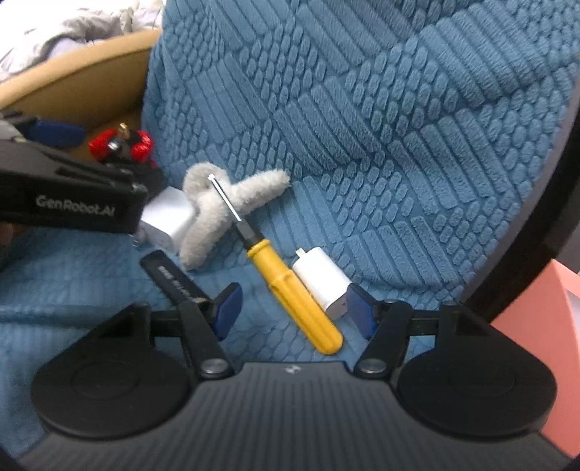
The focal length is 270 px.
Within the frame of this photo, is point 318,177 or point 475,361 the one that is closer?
point 475,361

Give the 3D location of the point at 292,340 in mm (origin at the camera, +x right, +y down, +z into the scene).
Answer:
(-1, 87, 180)

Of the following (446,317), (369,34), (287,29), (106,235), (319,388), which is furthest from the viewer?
(106,235)

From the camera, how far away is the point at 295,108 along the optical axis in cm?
19.4

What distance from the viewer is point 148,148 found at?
187mm

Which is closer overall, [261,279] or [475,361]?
[475,361]

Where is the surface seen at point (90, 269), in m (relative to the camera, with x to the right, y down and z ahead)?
(-0.175, 0.043, 0.177)

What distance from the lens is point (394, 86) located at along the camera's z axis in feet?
0.50

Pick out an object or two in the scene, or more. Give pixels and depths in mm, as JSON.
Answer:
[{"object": "small white adapter", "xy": [322, 286], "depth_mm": 180}, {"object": "black stick", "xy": [174, 279], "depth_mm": 187}, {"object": "yellow-handled screwdriver", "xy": [293, 290], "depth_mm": 174}]

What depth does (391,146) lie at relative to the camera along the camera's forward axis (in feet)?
0.57

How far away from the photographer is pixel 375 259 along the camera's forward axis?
0.21 metres

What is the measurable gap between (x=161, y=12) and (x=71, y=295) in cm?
71.4

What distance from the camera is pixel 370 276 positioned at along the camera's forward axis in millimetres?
216

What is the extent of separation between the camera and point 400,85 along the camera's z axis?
149 mm

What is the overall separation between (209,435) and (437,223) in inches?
7.54

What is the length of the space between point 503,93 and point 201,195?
0.786 ft

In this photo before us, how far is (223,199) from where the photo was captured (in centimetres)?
20.8

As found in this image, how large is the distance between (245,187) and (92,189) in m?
0.14
